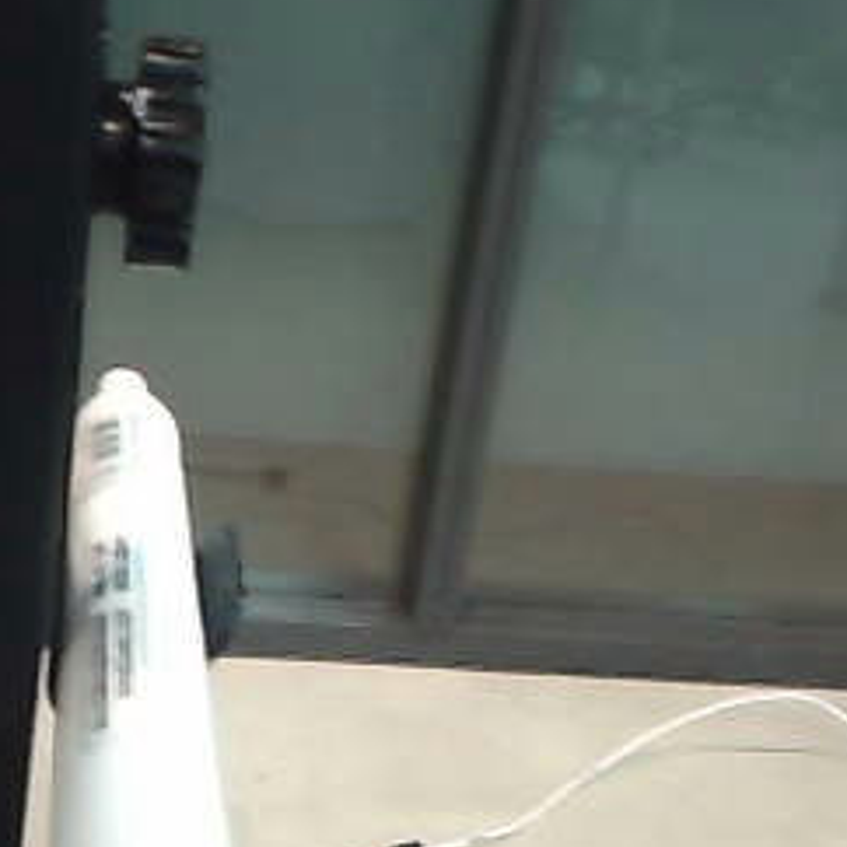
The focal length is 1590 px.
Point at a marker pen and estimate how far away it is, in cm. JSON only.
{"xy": [131, 764], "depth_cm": 13.6}
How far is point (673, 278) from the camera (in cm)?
180.5
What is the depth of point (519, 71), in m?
1.662
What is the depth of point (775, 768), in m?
1.832
